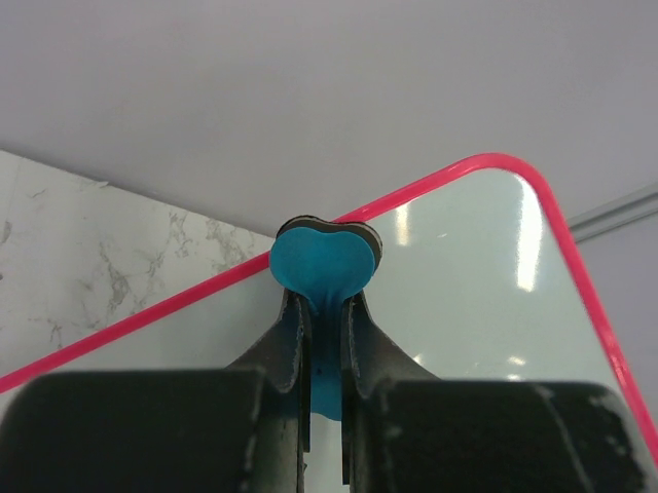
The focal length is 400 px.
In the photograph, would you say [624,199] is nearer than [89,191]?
No

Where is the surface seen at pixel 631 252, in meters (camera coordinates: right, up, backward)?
(0.381, -0.005, -0.512)

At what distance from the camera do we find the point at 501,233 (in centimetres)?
16.6

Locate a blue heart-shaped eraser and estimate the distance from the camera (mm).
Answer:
(324, 262), 122 mm

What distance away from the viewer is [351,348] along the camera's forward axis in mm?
92

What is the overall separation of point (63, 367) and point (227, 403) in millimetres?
180

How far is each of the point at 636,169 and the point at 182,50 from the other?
1.636ft

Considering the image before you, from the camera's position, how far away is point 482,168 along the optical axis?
0.546ft

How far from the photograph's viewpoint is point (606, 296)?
521mm

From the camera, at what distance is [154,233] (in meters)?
0.33

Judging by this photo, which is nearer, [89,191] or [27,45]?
[27,45]

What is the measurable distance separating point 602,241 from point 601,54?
1.021 ft

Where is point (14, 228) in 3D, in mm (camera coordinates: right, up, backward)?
(-206, 13, -257)

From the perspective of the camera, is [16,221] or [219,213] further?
[219,213]

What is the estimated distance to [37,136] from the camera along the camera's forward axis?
0.28 m

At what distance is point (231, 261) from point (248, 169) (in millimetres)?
86

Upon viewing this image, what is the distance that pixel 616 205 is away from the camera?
0.52 metres

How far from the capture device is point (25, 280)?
0.25 m
